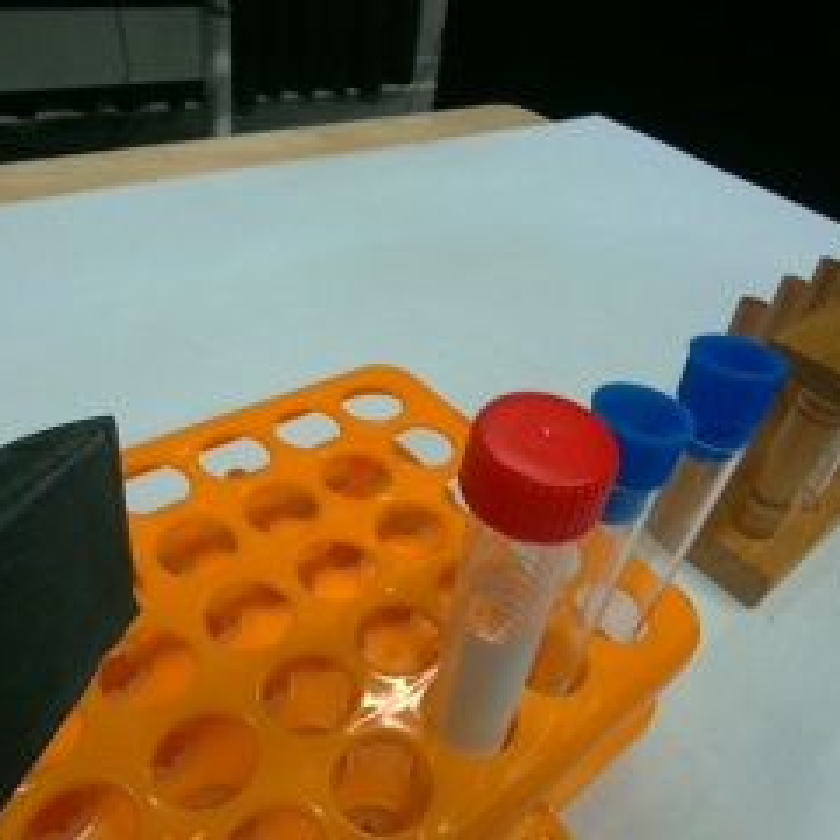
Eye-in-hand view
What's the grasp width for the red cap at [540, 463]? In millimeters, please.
19 mm.
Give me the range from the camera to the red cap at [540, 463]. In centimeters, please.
9.9 cm.
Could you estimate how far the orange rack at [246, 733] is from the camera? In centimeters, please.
14.1 cm.
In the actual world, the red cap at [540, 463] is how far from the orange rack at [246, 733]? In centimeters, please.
8.3 cm.
